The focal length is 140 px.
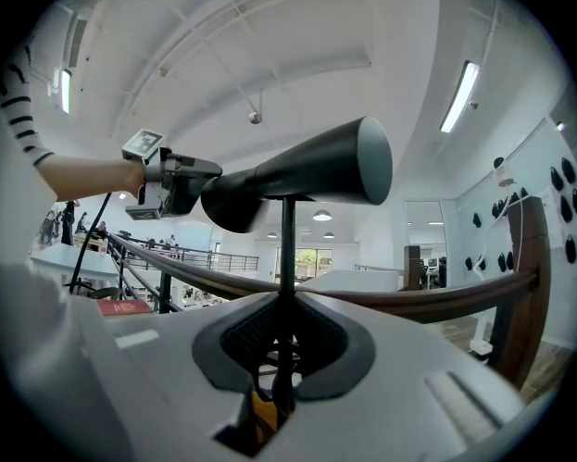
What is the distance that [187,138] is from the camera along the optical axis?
281.3cm

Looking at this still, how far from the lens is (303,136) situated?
2946 millimetres

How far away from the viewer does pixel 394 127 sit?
1176mm

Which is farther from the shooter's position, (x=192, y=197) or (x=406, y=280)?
(x=406, y=280)

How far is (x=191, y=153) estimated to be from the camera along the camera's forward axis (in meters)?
3.400

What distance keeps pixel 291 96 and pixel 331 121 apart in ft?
3.293

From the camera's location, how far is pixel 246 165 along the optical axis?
4113 millimetres

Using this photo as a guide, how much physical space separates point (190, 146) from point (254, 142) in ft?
6.367

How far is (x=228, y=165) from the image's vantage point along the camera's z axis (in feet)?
13.531

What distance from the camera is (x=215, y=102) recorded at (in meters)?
1.937

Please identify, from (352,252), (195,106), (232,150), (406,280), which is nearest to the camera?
(406,280)

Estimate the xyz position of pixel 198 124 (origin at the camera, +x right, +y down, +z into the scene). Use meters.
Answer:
(-1.956, -2.310, 2.264)

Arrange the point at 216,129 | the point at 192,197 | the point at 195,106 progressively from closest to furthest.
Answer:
the point at 192,197, the point at 195,106, the point at 216,129

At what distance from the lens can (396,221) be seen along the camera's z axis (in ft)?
7.938

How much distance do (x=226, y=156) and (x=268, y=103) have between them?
7.113 ft

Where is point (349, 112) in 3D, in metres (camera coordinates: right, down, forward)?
(1.235, -2.349, 2.148)

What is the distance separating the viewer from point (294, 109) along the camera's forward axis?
224.4cm

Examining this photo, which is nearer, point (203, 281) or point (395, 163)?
point (203, 281)

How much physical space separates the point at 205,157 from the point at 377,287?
17.213 feet

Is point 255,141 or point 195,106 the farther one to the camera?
point 255,141

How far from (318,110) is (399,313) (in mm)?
3259

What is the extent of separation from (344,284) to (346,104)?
10.228 ft

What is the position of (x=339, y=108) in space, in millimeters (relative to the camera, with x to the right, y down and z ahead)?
(1011, -2376, 2111)
